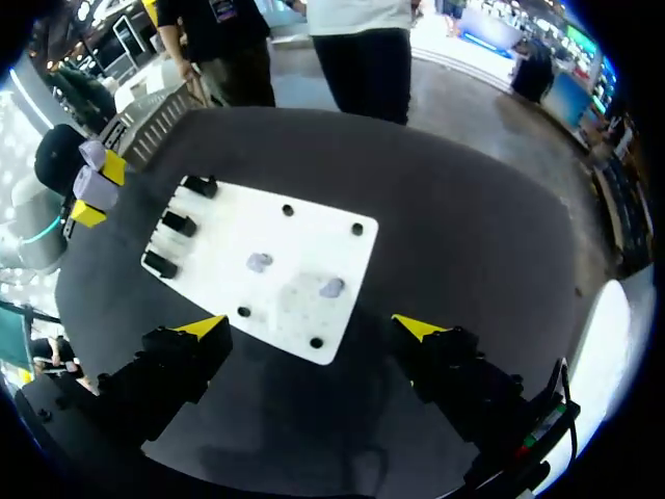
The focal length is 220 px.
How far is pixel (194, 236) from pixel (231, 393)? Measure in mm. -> 197
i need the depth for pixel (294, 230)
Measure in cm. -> 23.8
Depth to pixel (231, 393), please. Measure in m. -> 0.188
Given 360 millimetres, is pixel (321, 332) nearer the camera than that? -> yep
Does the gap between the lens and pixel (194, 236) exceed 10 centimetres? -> yep
